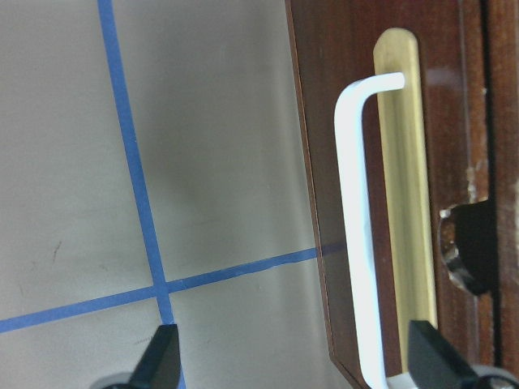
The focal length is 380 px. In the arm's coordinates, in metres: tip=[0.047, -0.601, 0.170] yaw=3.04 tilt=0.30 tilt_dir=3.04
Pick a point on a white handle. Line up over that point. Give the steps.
White handle: at (353, 96)
Where the gripper would land: (219, 242)
Offset right in the picture ~ 0.034 m
Offset up in the picture ~ 0.100 m
Picture right, in the arm's axes = (cos(yaw), sin(yaw)) = (cos(3.04), sin(3.04)) = (-0.995, 0.101)
Picture up, in the arm's axes = (-sin(yaw), cos(yaw)) = (-0.101, -0.995)
Move = offset right * picture right + offset up * picture up = 0.034 * (-0.995, 0.101) + 0.100 * (-0.101, -0.995) = (-0.044, -0.096) m
New position = tip + move = (0.047, -0.601) + (-0.044, -0.096) = (0.003, -0.697) m
Distance to move = sqrt((-0.044)**2 + (-0.096)**2) = 0.106 m
Lined up to begin with (within 0.02 m)? 0.106 >= 0.02, so no
